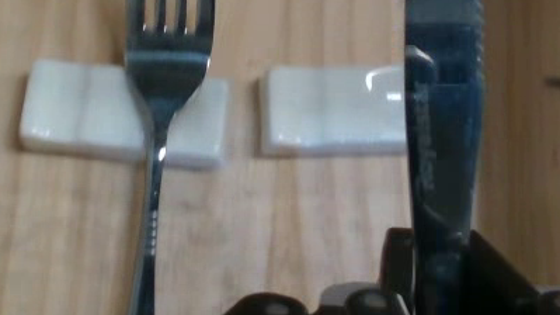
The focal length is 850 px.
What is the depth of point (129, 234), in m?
0.318
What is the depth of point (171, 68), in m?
0.312
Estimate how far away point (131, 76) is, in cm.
31.1
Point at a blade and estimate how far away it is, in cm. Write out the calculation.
Position in the image: (442, 28)
Endpoints: (406, 71), (480, 71)
Apparent span = 480 − 406 = 74 px
Physical span ≈ 1.4 cm
Depth = focal length × physical span / apparent span = 850 × 1.4 / 74 = 16.1 cm
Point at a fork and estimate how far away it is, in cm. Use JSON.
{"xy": [164, 61], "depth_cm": 31.2}
